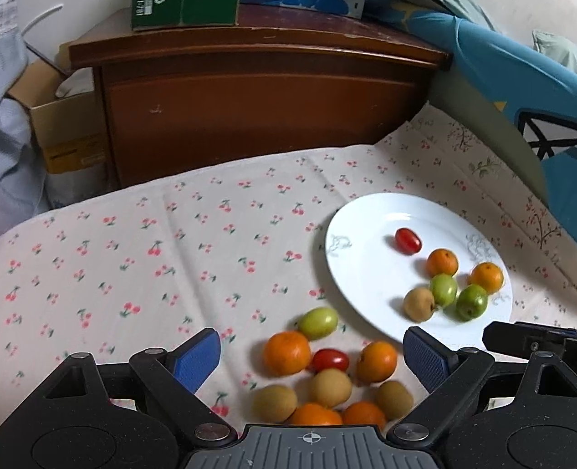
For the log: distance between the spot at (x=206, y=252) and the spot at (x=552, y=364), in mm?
roughly 281 millimetres
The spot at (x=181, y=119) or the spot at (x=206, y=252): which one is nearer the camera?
the spot at (x=206, y=252)
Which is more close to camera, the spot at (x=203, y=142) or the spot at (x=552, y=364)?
the spot at (x=552, y=364)
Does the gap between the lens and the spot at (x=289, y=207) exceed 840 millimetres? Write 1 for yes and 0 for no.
0
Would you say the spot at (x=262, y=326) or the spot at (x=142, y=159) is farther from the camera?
the spot at (x=142, y=159)
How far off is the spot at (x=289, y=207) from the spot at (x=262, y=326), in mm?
roughly 148 millimetres
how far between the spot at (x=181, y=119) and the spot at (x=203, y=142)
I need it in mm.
roughly 45 millimetres
